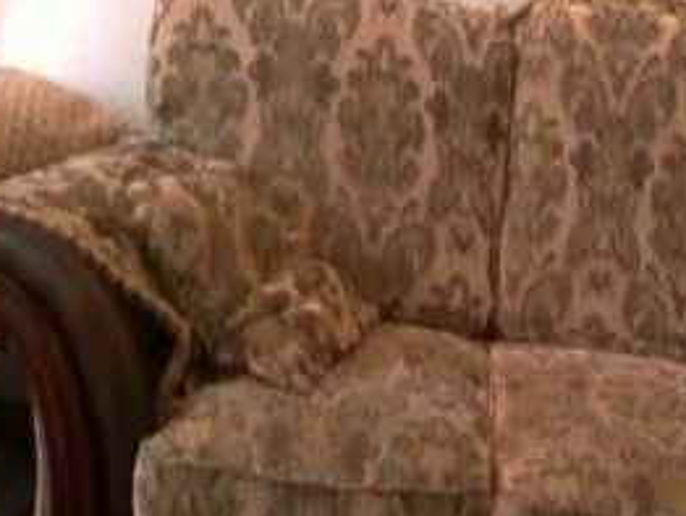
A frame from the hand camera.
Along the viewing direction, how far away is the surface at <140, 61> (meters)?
2.179 meters
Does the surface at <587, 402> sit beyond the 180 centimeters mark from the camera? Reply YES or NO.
NO
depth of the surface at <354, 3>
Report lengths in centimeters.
182.6 centimeters
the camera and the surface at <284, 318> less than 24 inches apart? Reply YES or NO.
NO
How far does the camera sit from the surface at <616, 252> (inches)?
68.8 inches
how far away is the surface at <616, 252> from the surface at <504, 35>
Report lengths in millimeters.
419 millimeters
